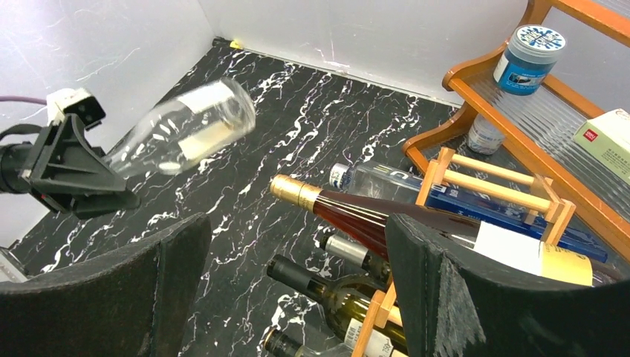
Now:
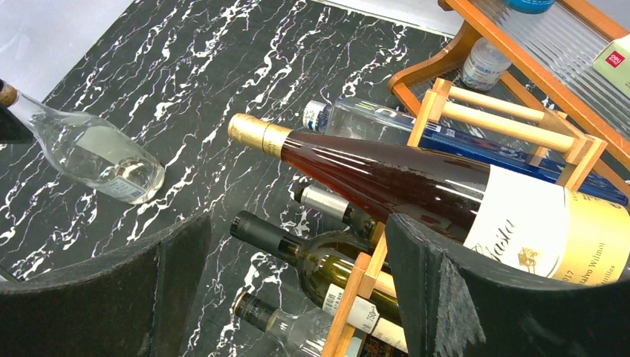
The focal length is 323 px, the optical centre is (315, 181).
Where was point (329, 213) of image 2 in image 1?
[350, 259]
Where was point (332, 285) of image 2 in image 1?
[353, 320]
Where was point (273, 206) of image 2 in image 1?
[299, 252]
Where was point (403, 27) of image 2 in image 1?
[416, 98]
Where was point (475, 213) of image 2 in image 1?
hidden
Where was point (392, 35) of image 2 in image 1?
[406, 104]
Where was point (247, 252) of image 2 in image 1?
[275, 294]
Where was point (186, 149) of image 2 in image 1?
[224, 200]
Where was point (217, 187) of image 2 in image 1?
[250, 234]
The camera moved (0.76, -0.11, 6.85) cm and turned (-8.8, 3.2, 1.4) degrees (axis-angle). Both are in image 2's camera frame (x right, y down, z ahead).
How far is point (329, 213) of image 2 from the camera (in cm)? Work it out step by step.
Match in image 1: (350, 259)
Lens distortion: small
With the camera's turn undone = (350, 259) rotated by (8.8, -3.2, -1.4) degrees = (332, 207)
Parallax in y = 207 - 213 = -6 px, too small to triangulate
Depth by eye ≈ 39.4 cm
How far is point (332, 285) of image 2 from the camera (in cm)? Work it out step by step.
Match in image 1: (353, 320)
Lens distortion: small
With the camera's turn undone = (353, 320) rotated by (8.8, -3.2, -1.4) degrees = (336, 263)
Parallax in y = 263 - 285 = -22 px
Pixels from centre = 263 - 181 = 82 px
Depth = (focal length * move down - pixels from centre * move ahead) / parallax = (323 * (-0.11) - 82 * 6.85) / (-22) = (-35.53 - 561.7) / (-22) = -597.23 / (-22) = 27.1 cm
